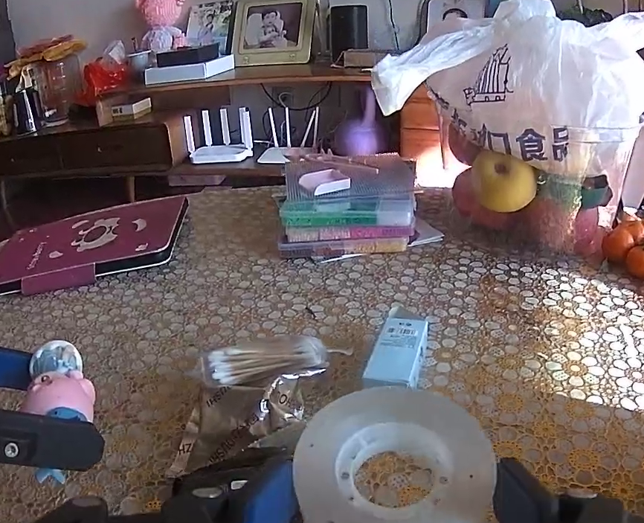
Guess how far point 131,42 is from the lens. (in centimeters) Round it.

216

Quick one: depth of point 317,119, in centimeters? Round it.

196

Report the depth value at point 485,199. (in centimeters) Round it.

52

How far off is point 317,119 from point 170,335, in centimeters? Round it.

162

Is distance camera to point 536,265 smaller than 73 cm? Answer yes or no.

Yes

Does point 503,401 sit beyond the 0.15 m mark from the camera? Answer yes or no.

Yes

